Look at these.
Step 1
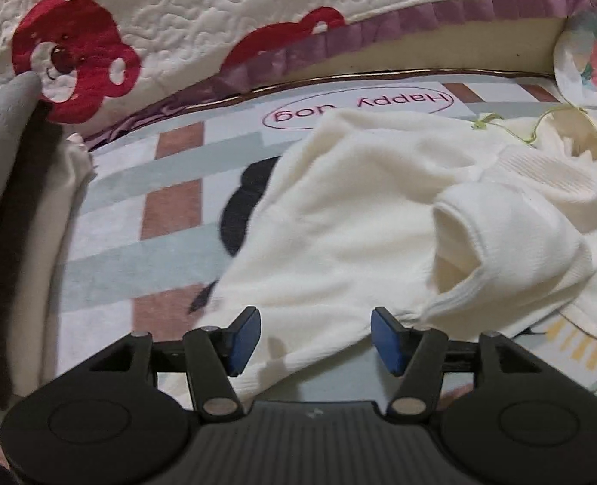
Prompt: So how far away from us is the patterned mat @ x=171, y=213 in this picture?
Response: The patterned mat @ x=171, y=213 sits 30.7 cm from the camera.

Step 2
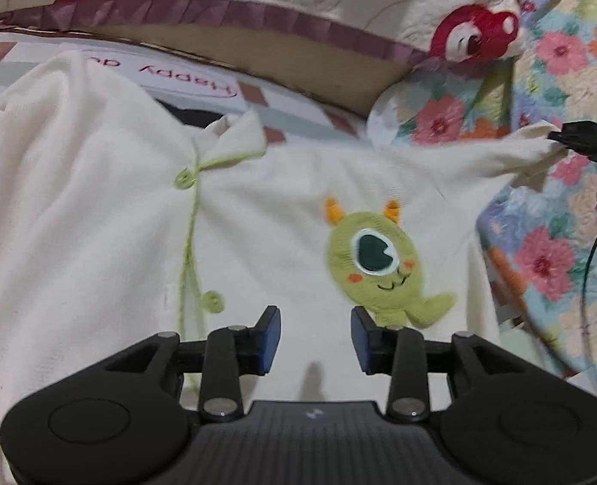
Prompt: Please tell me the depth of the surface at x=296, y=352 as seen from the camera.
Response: Measured from the camera, the surface at x=296, y=352 is 22.0 cm away.

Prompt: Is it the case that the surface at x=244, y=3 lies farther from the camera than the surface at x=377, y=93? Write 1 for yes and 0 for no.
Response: 0

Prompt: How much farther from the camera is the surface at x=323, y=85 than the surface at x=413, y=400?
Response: How much farther the surface at x=323, y=85 is than the surface at x=413, y=400 from the camera: 52.8 cm.

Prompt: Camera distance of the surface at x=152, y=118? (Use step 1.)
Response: The camera sees the surface at x=152, y=118 at a depth of 44.0 cm.

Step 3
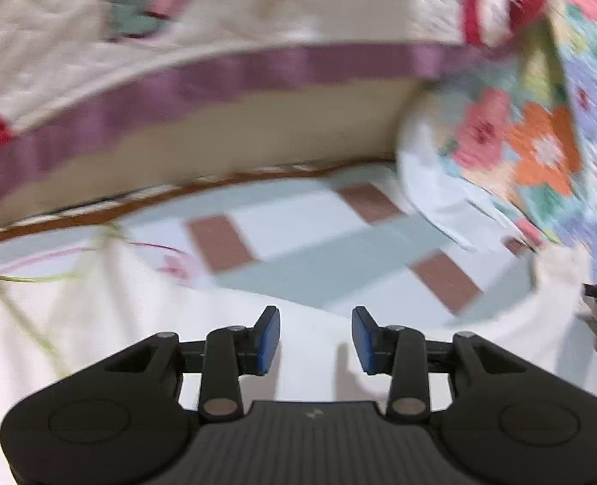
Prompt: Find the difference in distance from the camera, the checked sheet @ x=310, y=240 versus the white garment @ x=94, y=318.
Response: Compared with the white garment @ x=94, y=318, the checked sheet @ x=310, y=240 is farther from the lens by 11.4 cm.

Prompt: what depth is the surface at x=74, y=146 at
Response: The z-distance from the camera to the surface at x=74, y=146 is 21.1 cm.

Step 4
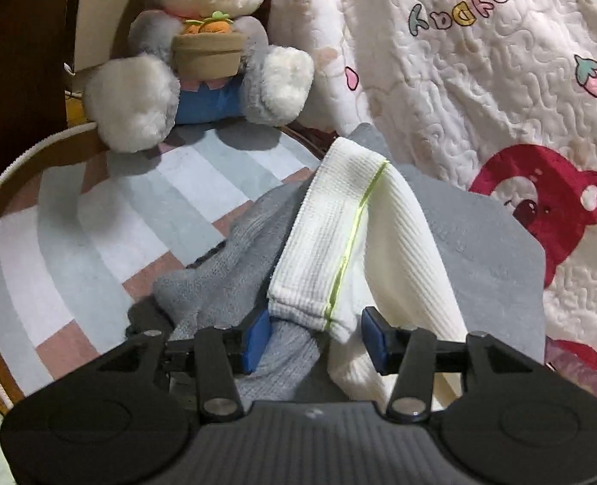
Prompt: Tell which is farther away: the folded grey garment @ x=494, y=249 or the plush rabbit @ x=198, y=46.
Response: Out of the folded grey garment @ x=494, y=249 and the plush rabbit @ x=198, y=46, the one further from the camera is the plush rabbit.

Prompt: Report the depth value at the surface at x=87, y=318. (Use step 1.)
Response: The surface at x=87, y=318 is at a depth of 24.2 cm.

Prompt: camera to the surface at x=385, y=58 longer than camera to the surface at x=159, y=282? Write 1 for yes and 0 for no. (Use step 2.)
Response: 1

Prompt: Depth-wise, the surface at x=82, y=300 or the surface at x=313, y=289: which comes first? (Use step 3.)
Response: Comparing how far the surface at x=82, y=300 and the surface at x=313, y=289 are from the camera, the nearer is the surface at x=82, y=300.

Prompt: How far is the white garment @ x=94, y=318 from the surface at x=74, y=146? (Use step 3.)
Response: Between the white garment @ x=94, y=318 and the surface at x=74, y=146, the distance is 14.0 cm.

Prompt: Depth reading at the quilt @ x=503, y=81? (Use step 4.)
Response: The camera is separated from the quilt @ x=503, y=81 by 33.0 cm.

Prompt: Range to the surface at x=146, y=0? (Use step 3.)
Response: Relative to the camera, the surface at x=146, y=0 sits at a depth of 16.8 cm.

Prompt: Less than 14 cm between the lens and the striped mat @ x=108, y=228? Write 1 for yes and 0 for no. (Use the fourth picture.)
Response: 0

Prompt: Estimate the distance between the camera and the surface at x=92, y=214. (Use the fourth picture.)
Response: By my estimate, the surface at x=92, y=214 is 31.4 cm from the camera.

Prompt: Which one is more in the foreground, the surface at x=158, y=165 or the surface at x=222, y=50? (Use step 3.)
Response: Of the surface at x=158, y=165 and the surface at x=222, y=50, the lower depth value goes to the surface at x=222, y=50.

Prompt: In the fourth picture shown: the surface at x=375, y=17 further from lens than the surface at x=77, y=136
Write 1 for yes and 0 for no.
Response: 1

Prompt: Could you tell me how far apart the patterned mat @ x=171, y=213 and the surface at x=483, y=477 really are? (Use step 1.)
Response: As the crow flies, the patterned mat @ x=171, y=213 to the surface at x=483, y=477 is 32.2 cm.

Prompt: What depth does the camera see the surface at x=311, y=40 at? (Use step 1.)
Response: The surface at x=311, y=40 appears at a camera distance of 40.2 cm.

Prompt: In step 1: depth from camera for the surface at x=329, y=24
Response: Relative to the camera, the surface at x=329, y=24 sits at a depth of 38.6 cm.

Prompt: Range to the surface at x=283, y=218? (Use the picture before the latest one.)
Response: The depth of the surface at x=283, y=218 is 32.2 cm.

